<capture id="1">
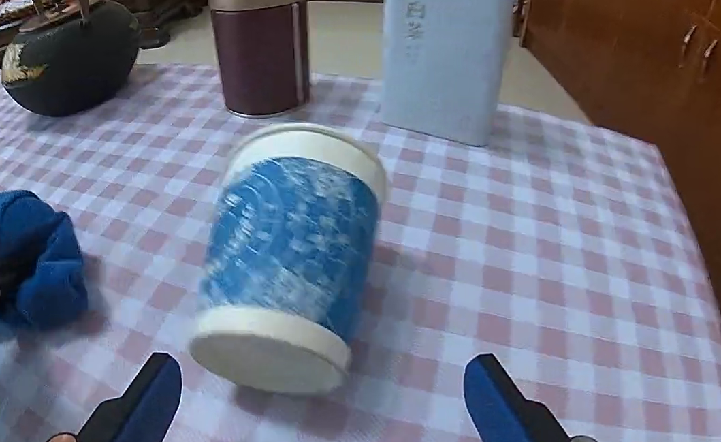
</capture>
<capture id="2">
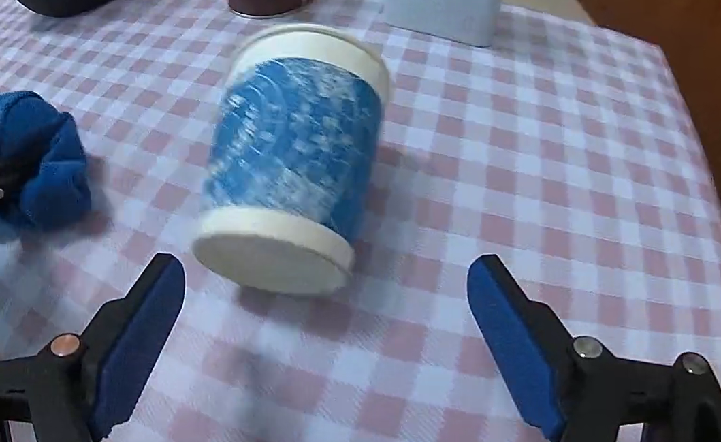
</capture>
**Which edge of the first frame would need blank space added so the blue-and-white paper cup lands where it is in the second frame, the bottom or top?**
bottom

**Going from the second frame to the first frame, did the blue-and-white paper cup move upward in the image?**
no

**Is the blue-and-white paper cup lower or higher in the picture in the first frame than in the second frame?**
lower

